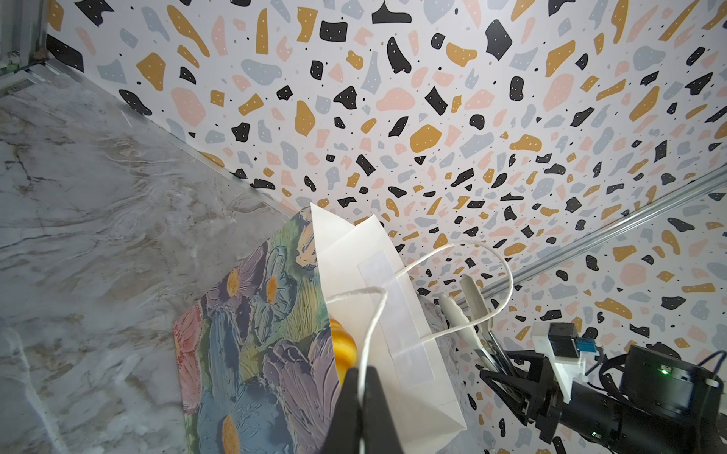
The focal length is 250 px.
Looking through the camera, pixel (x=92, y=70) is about 16.0 inches away.
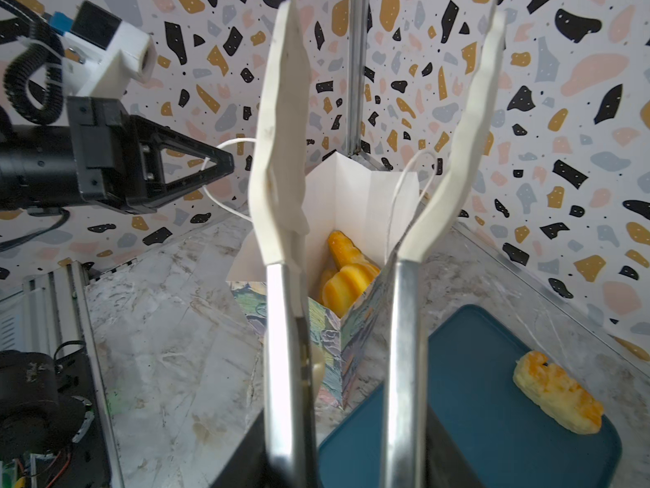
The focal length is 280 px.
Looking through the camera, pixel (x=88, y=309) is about 21.7 inches away.
